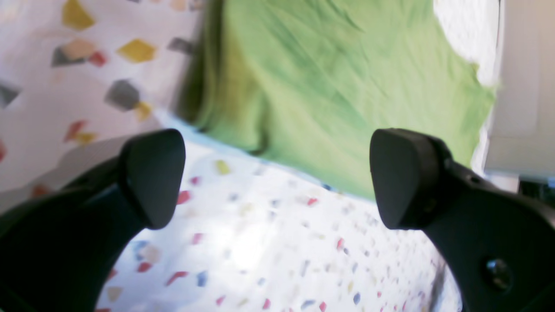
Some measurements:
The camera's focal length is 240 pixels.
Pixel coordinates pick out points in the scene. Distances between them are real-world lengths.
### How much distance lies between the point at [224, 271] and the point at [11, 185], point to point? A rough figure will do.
11 cm

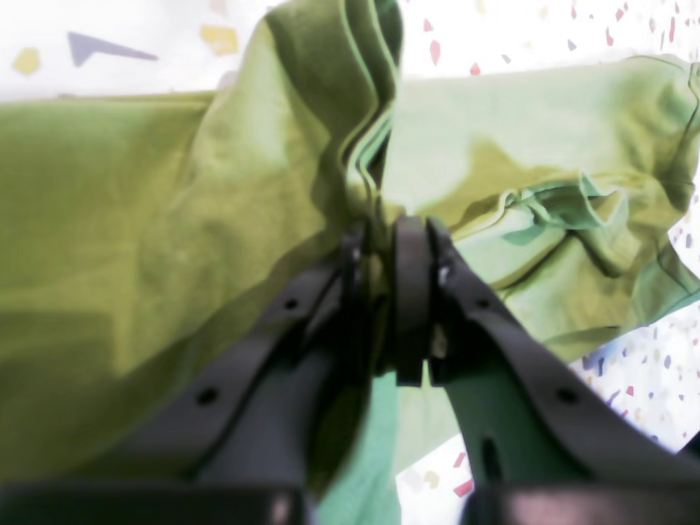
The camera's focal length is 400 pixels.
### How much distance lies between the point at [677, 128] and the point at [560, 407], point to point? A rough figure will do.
32 cm

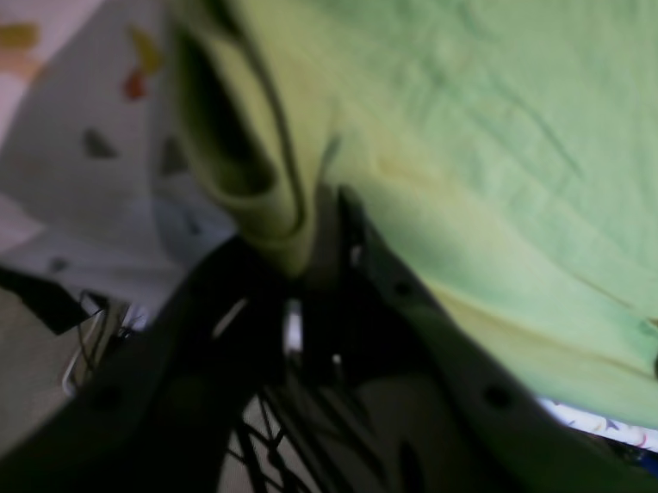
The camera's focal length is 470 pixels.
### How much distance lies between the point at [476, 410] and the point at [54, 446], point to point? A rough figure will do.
5 cm

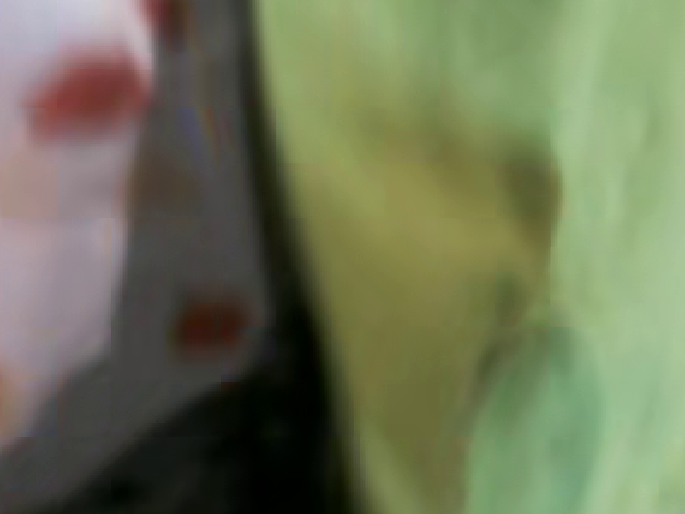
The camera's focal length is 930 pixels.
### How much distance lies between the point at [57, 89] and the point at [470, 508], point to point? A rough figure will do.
6 cm

